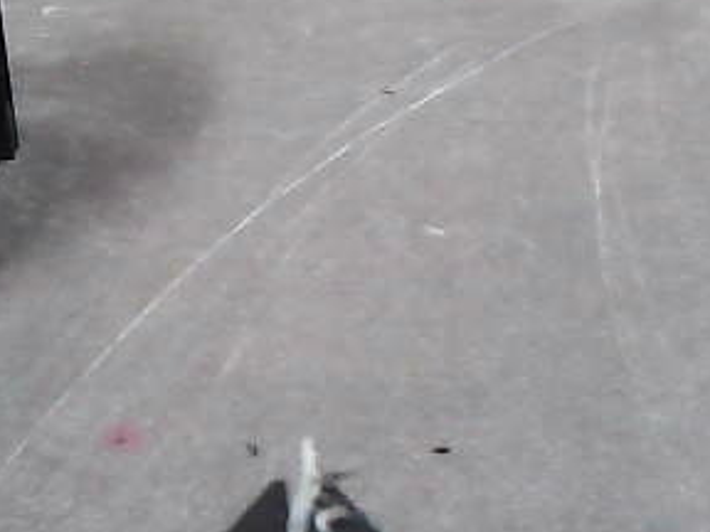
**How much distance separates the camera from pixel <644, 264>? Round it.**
About 0.40 m.

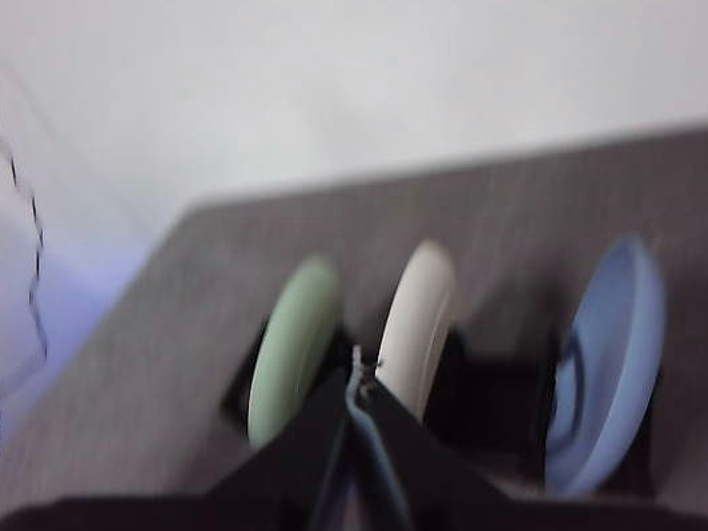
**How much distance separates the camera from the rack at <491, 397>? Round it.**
About 0.57 m.

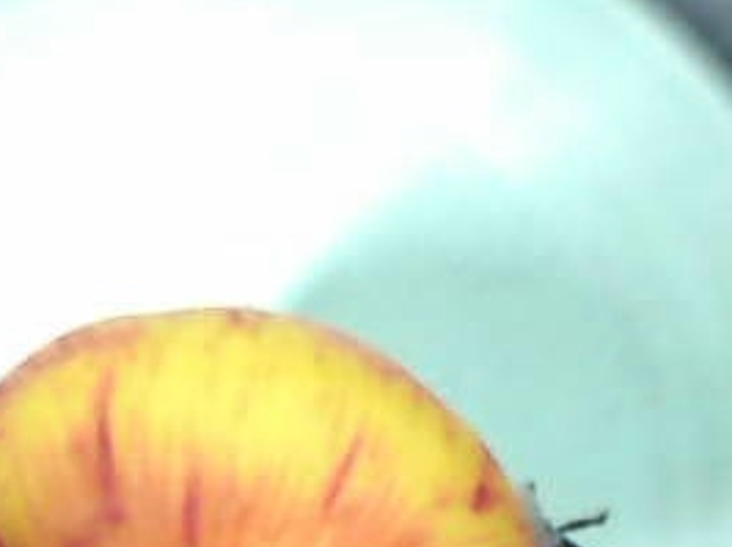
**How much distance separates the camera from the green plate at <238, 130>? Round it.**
About 0.21 m.

